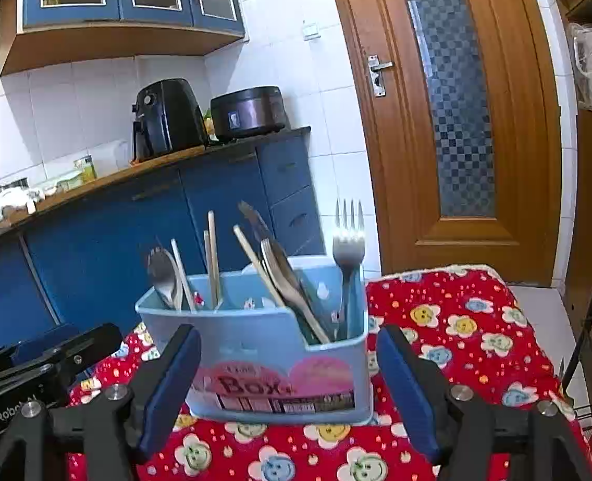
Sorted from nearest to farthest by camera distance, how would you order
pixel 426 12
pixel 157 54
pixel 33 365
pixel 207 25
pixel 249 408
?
pixel 33 365 → pixel 249 408 → pixel 426 12 → pixel 207 25 → pixel 157 54

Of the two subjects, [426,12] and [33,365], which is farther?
[426,12]

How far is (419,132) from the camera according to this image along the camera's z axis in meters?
1.197

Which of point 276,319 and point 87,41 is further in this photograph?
point 87,41

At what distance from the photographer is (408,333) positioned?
0.357 m

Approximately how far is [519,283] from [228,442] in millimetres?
1467

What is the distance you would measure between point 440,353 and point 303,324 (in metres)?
0.173

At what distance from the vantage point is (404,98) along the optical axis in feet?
3.818

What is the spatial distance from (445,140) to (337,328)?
3.818 ft

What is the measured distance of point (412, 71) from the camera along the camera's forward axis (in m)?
1.100

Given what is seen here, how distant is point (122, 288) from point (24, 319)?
0.862ft

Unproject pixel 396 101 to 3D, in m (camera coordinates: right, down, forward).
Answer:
(0.417, -0.572, 1.183)

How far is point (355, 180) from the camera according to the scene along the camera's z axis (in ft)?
4.723

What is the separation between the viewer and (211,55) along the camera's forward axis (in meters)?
1.479

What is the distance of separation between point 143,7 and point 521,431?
4.342ft

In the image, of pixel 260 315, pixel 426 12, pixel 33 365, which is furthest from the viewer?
pixel 426 12

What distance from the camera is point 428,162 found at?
122.9 centimetres

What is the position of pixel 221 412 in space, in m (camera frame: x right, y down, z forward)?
(-0.071, 0.166, 0.271)

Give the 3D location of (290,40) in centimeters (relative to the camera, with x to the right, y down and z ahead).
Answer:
(-2.2, -93.2, 128.4)

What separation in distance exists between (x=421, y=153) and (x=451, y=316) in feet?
3.405

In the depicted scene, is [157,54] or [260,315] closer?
[260,315]

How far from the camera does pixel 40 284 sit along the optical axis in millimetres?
497

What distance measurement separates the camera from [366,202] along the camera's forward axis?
1460mm
